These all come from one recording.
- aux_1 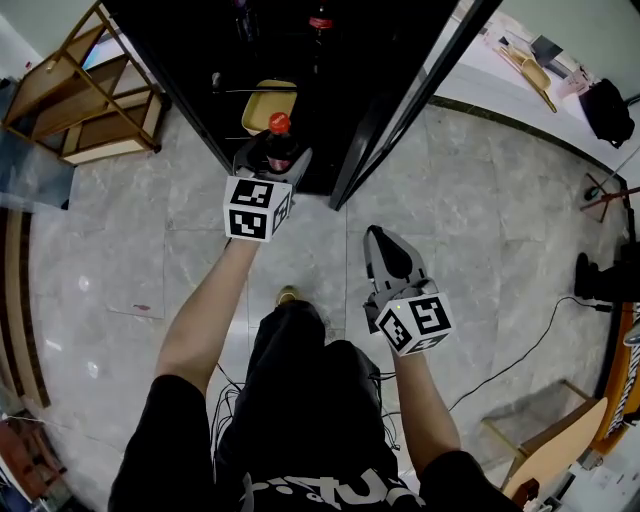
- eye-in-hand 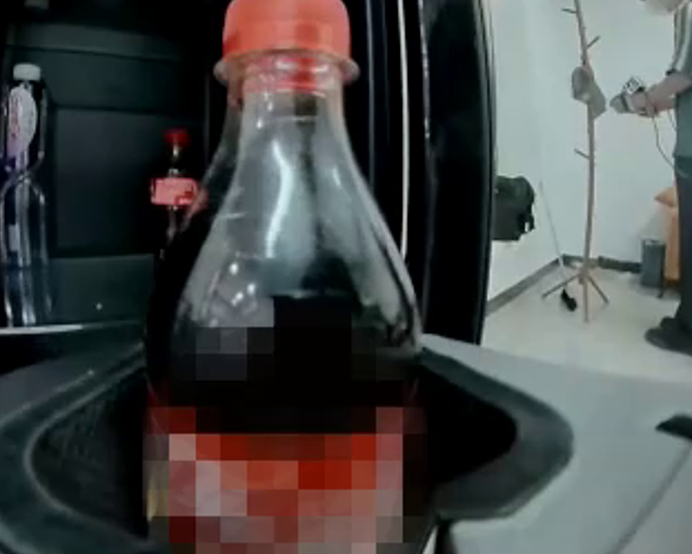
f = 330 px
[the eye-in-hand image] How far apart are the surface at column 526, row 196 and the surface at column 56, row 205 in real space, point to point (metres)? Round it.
Estimated: 1.92 meters.
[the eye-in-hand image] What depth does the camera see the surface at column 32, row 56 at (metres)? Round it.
0.23 meters or so.
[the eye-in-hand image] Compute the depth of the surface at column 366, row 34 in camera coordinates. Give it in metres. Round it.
About 0.18 meters from the camera.
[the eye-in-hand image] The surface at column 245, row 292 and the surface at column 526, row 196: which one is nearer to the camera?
The surface at column 245, row 292, I think.
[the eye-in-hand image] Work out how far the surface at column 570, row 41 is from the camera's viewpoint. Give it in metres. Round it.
Around 2.27 meters.
